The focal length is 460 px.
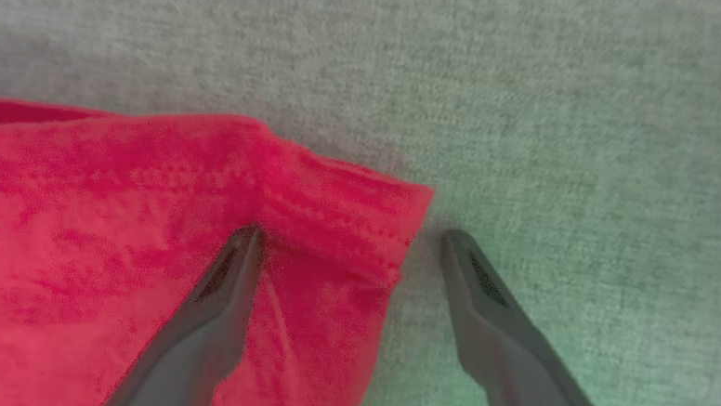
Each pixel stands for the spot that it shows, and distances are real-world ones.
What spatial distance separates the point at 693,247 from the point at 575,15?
6.0cm

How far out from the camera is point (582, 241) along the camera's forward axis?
0.362ft

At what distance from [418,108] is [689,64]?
2.43 inches

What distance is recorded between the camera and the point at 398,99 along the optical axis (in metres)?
0.108

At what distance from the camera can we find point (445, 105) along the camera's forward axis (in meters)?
0.107

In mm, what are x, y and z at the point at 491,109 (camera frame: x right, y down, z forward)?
(30, -22, 107)

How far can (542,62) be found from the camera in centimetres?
10.5

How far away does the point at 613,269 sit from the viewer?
0.111 meters

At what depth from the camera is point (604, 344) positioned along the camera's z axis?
11.3 cm

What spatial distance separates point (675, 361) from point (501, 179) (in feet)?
0.196

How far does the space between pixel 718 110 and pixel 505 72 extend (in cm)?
4.8

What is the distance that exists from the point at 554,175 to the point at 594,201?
11 millimetres

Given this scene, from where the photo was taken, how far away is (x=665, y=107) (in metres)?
0.104

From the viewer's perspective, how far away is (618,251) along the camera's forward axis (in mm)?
110

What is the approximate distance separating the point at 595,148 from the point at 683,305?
0.042 m

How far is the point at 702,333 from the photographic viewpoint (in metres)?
0.112

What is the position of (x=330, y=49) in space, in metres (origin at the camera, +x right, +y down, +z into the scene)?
(-0.007, -0.037, 0.107)

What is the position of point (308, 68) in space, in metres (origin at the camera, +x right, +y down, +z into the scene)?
(-0.013, -0.032, 0.108)
